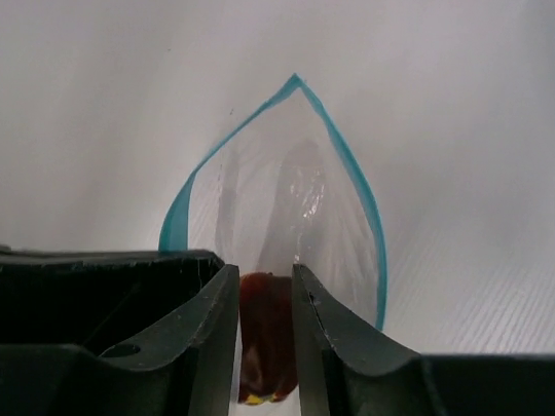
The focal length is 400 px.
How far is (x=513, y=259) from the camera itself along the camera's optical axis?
275 millimetres

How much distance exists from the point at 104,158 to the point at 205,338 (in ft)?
1.099

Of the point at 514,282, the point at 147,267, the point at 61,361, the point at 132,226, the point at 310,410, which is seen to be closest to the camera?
the point at 61,361

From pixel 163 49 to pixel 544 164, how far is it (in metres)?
0.317

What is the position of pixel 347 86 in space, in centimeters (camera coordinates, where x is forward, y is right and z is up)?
(31.3, 5.4, 9.4)

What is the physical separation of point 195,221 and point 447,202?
7.85 inches

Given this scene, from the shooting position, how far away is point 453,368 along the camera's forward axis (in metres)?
0.033

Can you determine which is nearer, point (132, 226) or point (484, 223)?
point (484, 223)

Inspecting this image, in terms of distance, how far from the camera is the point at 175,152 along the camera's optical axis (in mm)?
352

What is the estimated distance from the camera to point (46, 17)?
1.317ft

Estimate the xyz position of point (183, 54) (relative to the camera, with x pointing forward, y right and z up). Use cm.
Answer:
(35.5, -8.3, 13.5)

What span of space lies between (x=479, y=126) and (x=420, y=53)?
0.227ft

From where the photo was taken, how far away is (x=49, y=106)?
15.51 inches

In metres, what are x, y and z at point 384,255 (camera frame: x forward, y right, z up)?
(0.300, 0.080, -0.035)

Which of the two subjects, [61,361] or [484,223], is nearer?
[61,361]

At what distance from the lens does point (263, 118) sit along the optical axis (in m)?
0.335

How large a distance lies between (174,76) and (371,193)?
0.657ft

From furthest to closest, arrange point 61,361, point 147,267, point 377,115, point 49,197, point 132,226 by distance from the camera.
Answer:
point 49,197 → point 132,226 → point 377,115 → point 147,267 → point 61,361

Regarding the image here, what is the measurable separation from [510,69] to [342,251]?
174 millimetres

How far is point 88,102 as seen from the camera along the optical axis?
0.381m

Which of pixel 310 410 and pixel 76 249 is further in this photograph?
pixel 76 249

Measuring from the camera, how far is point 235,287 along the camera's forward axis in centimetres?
13.0

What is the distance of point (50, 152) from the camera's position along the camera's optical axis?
39.0 centimetres
